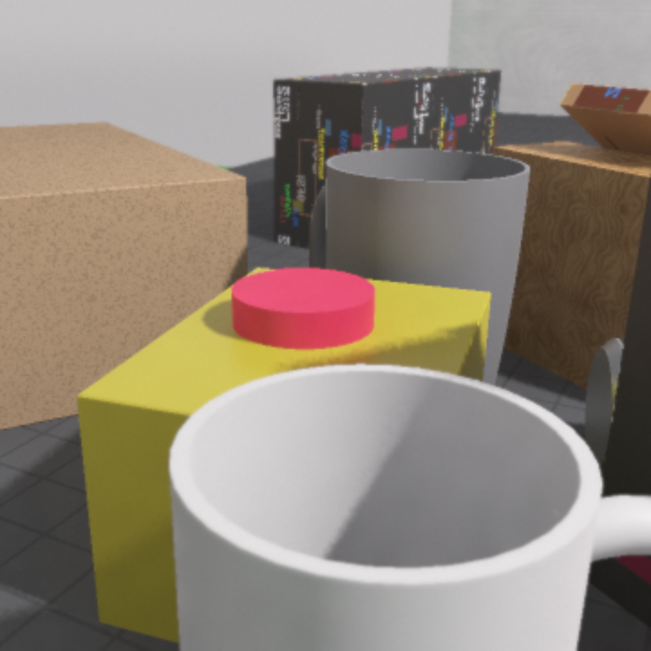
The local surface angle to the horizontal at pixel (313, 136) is 90°.
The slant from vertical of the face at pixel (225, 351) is 90°.
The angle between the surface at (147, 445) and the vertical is 0°.
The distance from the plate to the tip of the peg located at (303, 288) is 1.1 cm.
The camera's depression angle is 20°.
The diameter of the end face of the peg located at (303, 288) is 4.4 cm.
